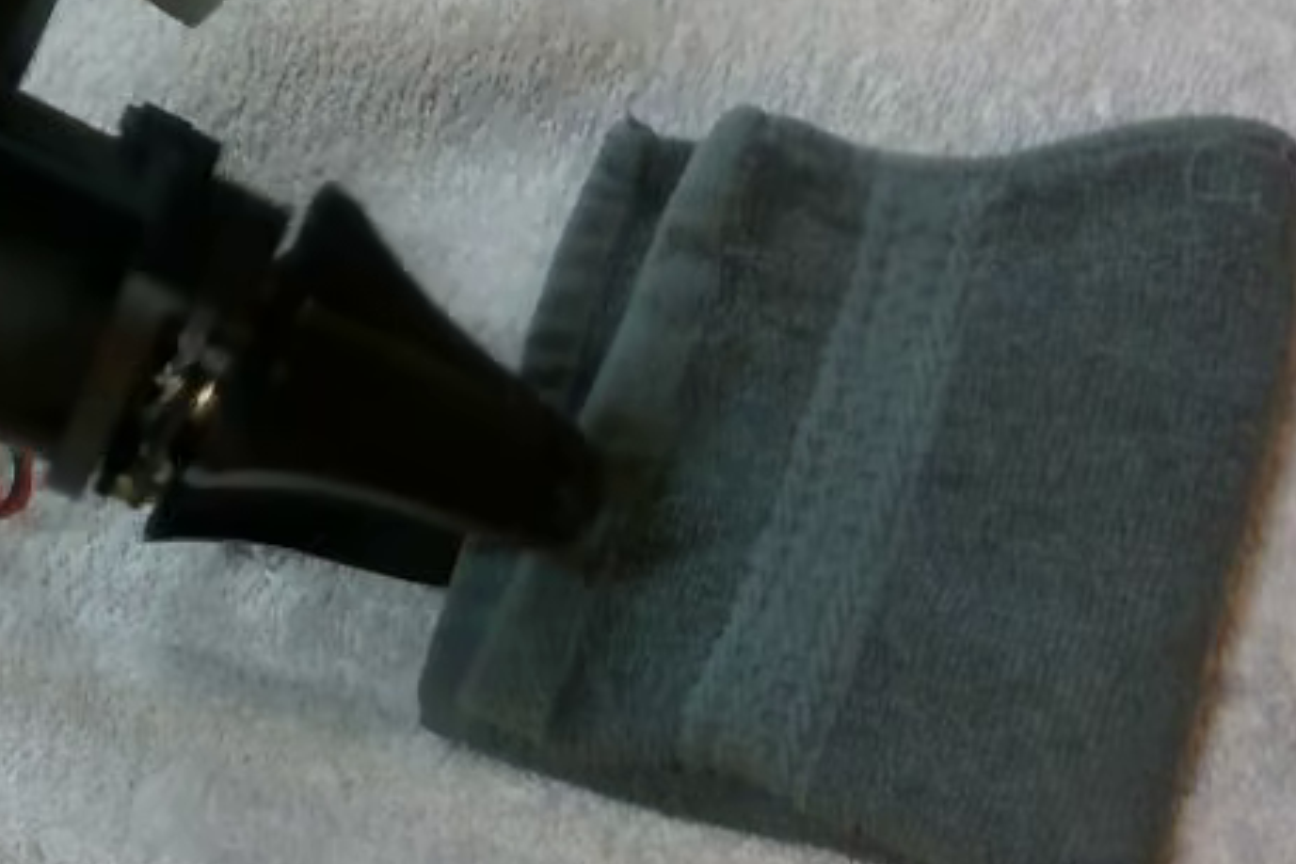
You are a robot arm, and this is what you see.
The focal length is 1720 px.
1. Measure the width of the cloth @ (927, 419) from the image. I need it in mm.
150 mm
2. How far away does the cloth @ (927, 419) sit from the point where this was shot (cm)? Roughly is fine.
35 cm
